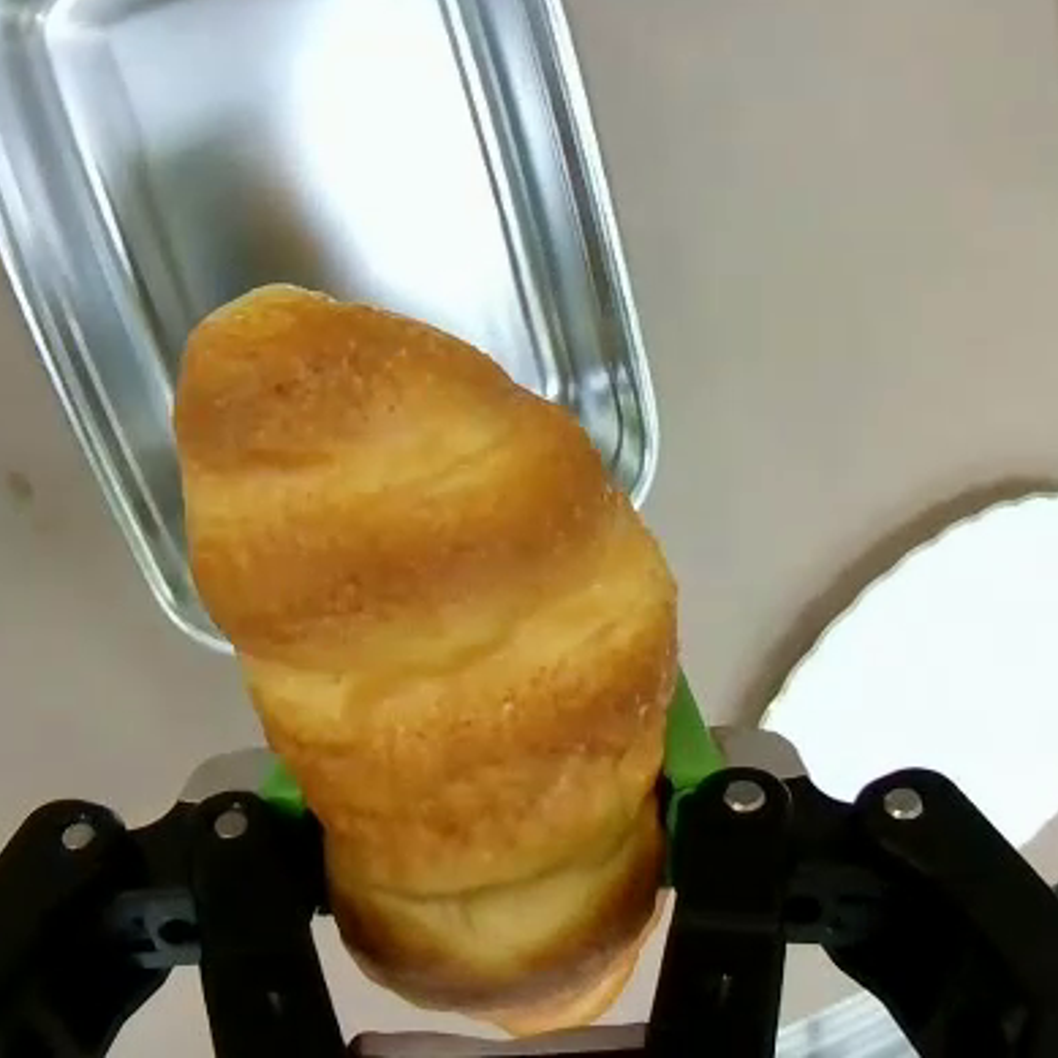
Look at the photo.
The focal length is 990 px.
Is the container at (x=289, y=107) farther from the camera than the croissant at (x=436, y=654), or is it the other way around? the container
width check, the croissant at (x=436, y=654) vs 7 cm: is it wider nope
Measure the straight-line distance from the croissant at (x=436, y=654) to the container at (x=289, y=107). 182 mm
